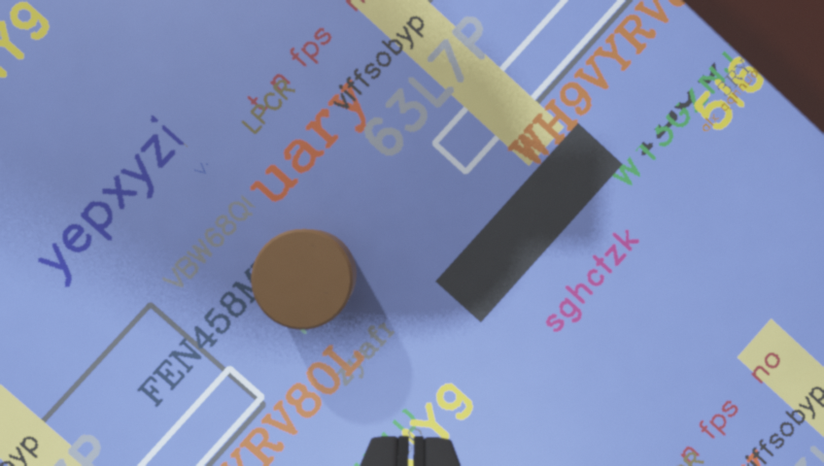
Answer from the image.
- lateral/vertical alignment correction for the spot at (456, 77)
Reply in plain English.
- I'd say 1.5 cm right and 4.9 cm up.
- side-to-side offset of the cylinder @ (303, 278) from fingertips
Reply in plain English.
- Roughly 3.7 cm left.
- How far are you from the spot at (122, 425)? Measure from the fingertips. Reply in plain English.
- My estimate: 13.8 cm.
